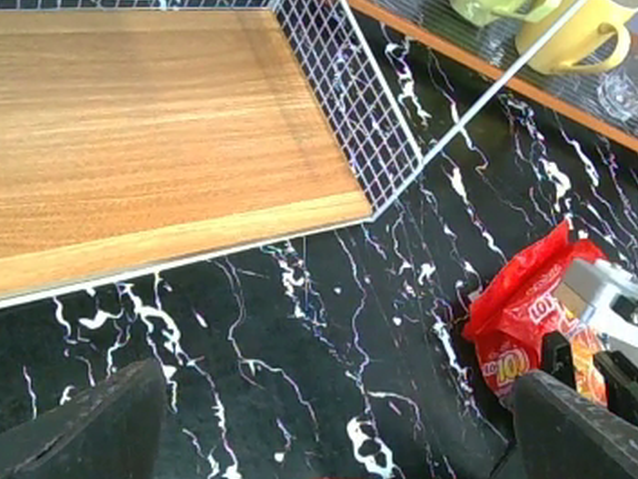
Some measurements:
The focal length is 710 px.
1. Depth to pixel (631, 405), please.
336 millimetres from the camera.
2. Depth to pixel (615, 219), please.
668 millimetres from the camera.
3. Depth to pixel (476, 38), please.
685 millimetres from the camera.
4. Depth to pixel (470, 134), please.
631 millimetres from the camera.
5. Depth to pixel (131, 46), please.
497 millimetres from the camera.
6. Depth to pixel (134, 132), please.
464 millimetres from the camera.
